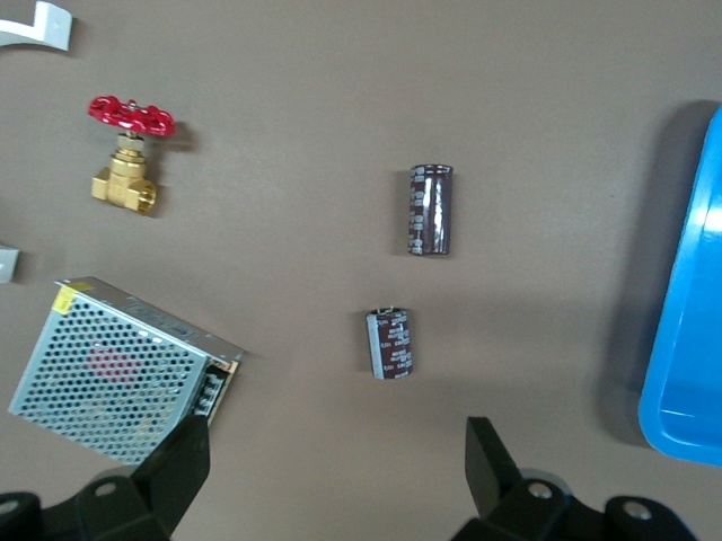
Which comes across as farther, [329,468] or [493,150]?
[329,468]

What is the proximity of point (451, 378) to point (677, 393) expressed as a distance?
0.18 metres

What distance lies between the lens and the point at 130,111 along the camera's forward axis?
0.28 metres

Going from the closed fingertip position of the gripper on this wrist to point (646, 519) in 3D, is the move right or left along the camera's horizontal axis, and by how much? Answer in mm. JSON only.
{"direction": "right", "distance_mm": 70}

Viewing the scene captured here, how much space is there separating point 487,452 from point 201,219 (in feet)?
0.89

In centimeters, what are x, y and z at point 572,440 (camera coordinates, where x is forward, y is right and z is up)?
(34.2, 16.4, -13.0)

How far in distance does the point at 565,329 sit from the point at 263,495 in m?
0.27

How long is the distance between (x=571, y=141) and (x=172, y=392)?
0.34m

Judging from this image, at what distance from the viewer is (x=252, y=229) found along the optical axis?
1.071 feet

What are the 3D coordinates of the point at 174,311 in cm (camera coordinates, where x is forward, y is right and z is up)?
(33.3, -14.5, -2.8)

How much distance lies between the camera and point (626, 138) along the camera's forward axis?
321 millimetres

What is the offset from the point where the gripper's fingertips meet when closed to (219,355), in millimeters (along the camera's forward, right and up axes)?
(140, -91, 6)

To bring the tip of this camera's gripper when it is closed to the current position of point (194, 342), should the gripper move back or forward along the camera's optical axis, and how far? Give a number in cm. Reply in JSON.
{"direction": "forward", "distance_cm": 14.0}

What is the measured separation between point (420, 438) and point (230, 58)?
1.050 ft

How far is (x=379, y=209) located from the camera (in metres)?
0.33

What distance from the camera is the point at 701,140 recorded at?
32.1cm

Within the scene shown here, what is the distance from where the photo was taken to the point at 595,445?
13.46 inches

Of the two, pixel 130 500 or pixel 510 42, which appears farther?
pixel 510 42

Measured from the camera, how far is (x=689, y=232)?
294 millimetres

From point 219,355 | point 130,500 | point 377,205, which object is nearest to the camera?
point 130,500

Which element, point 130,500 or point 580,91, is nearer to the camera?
point 130,500

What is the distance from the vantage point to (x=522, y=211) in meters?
0.33

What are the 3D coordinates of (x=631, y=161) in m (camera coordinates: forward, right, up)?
(0.322, 0.198, 0.084)

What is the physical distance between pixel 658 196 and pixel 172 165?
363 millimetres

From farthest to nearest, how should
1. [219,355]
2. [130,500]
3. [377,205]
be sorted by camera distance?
[377,205]
[219,355]
[130,500]

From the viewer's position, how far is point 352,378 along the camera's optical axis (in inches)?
13.28

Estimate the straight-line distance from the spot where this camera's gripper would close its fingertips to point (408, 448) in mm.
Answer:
198
